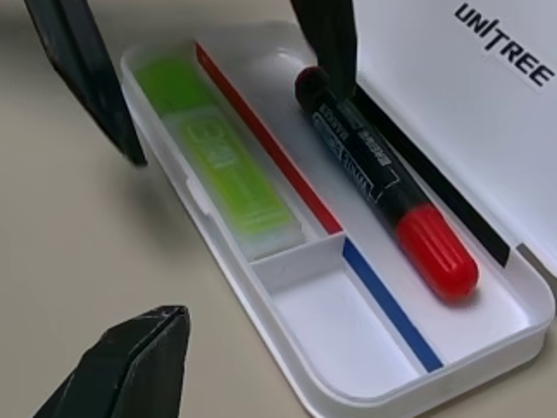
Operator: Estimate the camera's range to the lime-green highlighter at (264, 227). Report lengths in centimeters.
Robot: About 22.7 cm from the camera.
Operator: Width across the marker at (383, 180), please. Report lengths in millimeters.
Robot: About 17 mm.
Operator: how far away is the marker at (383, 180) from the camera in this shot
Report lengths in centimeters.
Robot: Depth: 24.0 cm.
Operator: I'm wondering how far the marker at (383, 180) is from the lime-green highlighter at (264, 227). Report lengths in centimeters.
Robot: Just about 4.6 cm.
